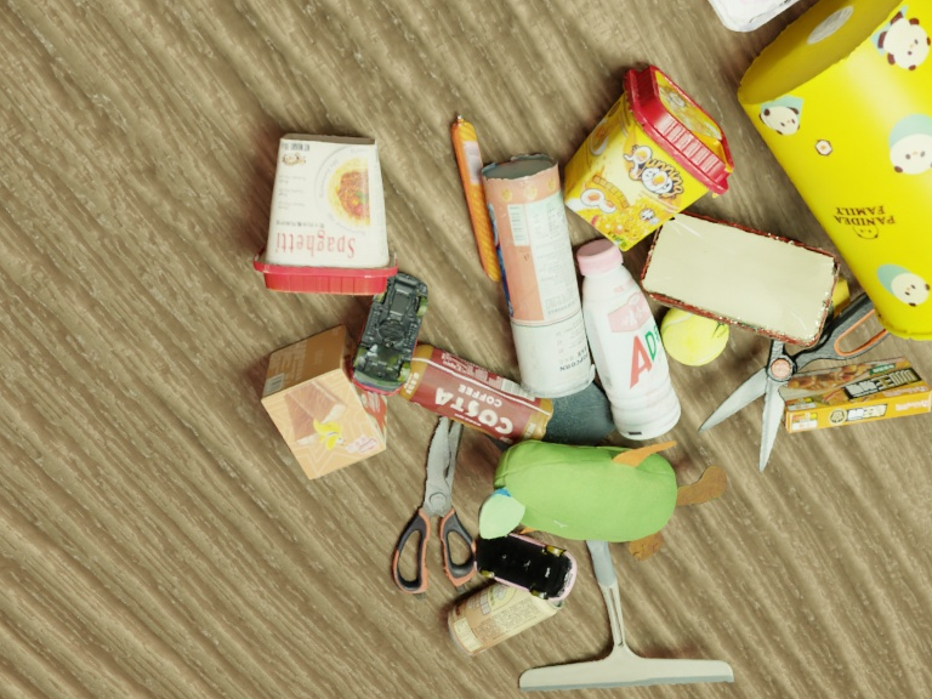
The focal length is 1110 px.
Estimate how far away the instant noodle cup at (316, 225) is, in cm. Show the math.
Edge pixels: (324, 135), (324, 293)
Physical size ≈ 13.4 cm
Size in the image = 293 − 135 = 158 px
Depth = focal length × physical size / size in the image = 1110 × 13.4 / 158 = 94.1 cm
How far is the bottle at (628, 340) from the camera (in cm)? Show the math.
Edge pixels: (591, 240), (657, 437)
Physical size ≈ 20.0 cm
Size in the image = √((657 − 591)² + (437 − 240)²) = 208 px
Depth = focal length × physical size / size in the image = 1110 × 20.0 / 208 = 106.7 cm
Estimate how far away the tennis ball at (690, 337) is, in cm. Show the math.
Edge pixels: (659, 327), (726, 346)
Physical size ≈ 6.7 cm
Size in the image = √((726 − 659)² + (346 − 327)²) = 70 px
Depth = focal length × physical size / size in the image = 1110 × 6.7 / 70 = 106.2 cm
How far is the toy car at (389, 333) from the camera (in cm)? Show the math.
Edge pixels: (407, 273), (373, 391)
Physical size ≈ 11.1 cm
Size in the image = √((407 − 373)² + (391 − 273)²) = 123 px
Depth = focal length × physical size / size in the image = 1110 × 11.1 / 123 = 100.2 cm
